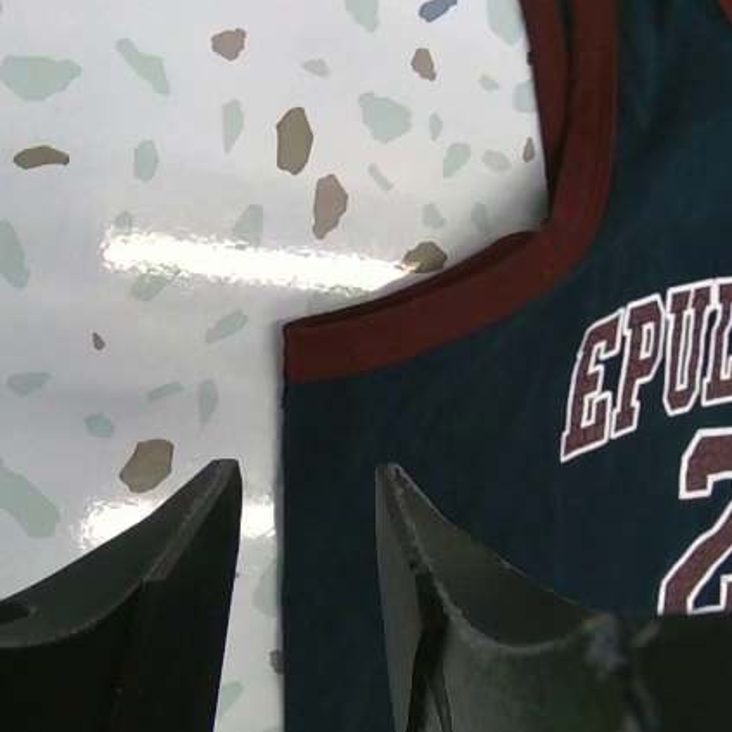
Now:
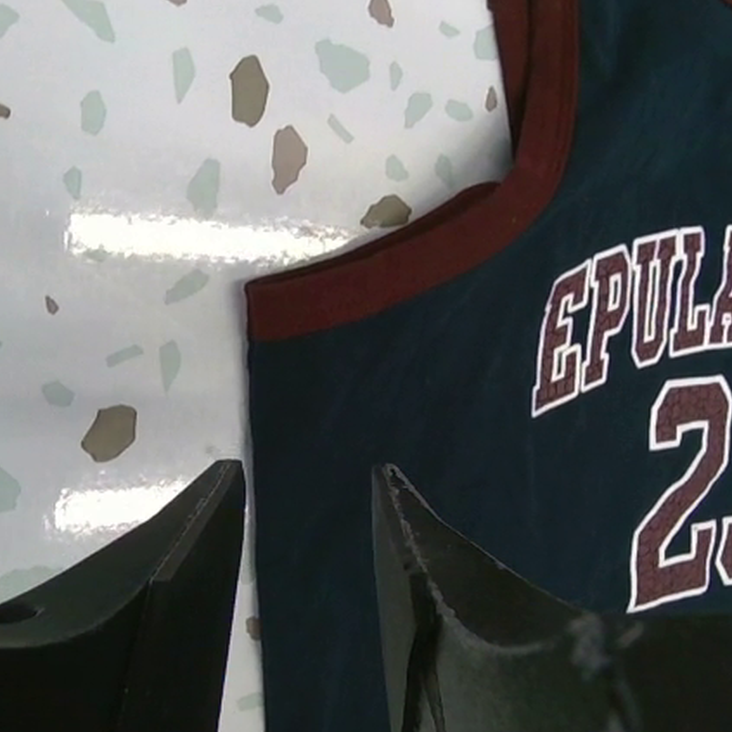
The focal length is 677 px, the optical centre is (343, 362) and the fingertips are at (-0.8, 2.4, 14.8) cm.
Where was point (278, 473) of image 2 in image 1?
[308, 513]
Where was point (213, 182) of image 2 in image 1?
[256, 227]
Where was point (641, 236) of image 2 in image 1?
[675, 285]
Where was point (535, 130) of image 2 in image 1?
[571, 182]
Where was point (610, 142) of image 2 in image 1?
[646, 194]
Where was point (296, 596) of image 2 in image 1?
[320, 632]
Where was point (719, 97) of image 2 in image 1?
out of view
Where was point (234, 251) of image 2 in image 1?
[274, 293]
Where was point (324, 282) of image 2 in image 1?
[360, 326]
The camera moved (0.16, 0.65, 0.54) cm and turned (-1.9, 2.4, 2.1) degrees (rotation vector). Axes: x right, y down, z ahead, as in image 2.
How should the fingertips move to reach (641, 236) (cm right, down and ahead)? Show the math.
Same point in image 1: (675, 285)
Lens distortion: small, but there's too little parallax to triangulate reliably
Estimated depth ≈ 28.1 cm
Right of the camera = (x - centre x) · depth / focal length = (641 - 343) · 28.1 / 677 = 12.4 cm
Down from the camera = (y - centre y) · depth / focal length = (236 - 362) · 28.1 / 677 = -5.2 cm
Offset = (right, down, depth) - fingertips = (12.4, -5.2, 28.1) - (-0.8, 2.4, 14.8) = (13.2, -7.6, 13.3) cm
Is that point where the fingertips would close? no
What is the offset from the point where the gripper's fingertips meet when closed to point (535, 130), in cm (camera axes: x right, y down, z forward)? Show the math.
Same point in image 1: (571, 182)
Lens distortion: small
With the camera's turn undone = (571, 182) rotated by (1.9, -2.4, -2.1) degrees = (535, 153)
Shift in y = 153 - 130 = 23 px
Pixels from centre = 153 - 362 = -209 px
Depth = (focal length · move down - pixels from centre · move ahead) / shift = (677 · 0.65 - (-209) · 0.54) / 23 = (440.05 - (-112.86)) / 23 = 552.91 / 23 = 24.0 cm
Right of the camera = (x - centre x) · depth / focal length = (535 - 343) · 24.0 / 677 = 6.8 cm
Down from the camera = (y - centre y) · depth / focal length = (130 - 362) · 24.0 / 677 = -8.2 cm
Offset = (right, down, depth) - fingertips = (6.8, -8.2, 24.0) - (-0.8, 2.4, 14.8) = (7.6, -10.6, 9.2) cm
Is that point where the fingertips would close? no
